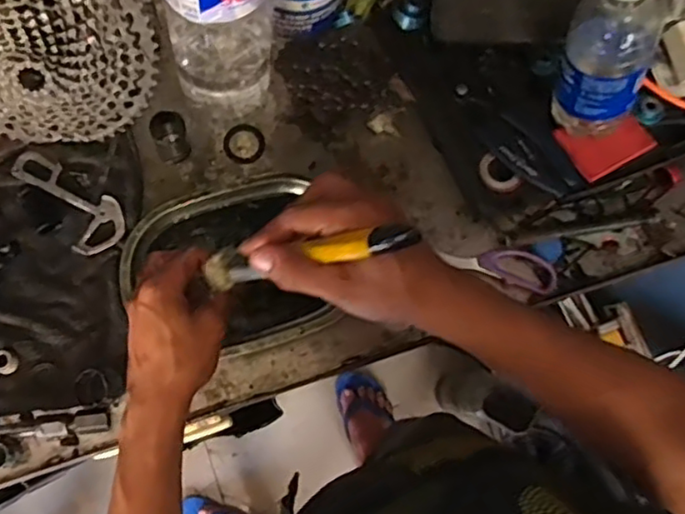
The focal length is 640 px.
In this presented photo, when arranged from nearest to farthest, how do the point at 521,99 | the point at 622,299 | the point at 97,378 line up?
the point at 97,378 → the point at 521,99 → the point at 622,299

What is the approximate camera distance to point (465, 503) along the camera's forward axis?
428 millimetres

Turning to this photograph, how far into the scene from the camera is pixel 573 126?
59.2 centimetres

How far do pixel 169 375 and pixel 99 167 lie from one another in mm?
264

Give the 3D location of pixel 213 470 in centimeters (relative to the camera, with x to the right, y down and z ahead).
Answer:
(-27.8, 45.6, 133.9)

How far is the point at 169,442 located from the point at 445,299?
0.21 metres

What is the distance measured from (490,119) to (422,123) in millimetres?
70

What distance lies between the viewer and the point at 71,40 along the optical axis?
50.8cm

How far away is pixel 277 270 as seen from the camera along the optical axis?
1.407 ft

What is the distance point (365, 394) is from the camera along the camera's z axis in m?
1.39

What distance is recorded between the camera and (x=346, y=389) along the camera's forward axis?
1384 mm

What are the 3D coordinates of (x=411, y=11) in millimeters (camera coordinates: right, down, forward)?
(61, -230, 616)

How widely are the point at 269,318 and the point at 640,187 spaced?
1.251ft

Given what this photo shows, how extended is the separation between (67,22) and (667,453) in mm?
532

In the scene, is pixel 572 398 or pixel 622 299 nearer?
pixel 572 398

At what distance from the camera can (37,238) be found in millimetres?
575

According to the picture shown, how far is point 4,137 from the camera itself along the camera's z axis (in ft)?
1.92

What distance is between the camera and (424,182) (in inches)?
25.38

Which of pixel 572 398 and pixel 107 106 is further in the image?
pixel 107 106

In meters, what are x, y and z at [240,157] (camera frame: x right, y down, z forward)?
(-0.104, -0.099, 0.633)

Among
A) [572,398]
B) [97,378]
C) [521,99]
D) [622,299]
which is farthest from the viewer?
[622,299]

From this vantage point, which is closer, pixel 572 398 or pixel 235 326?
pixel 572 398

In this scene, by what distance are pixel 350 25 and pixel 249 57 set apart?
11.2 cm
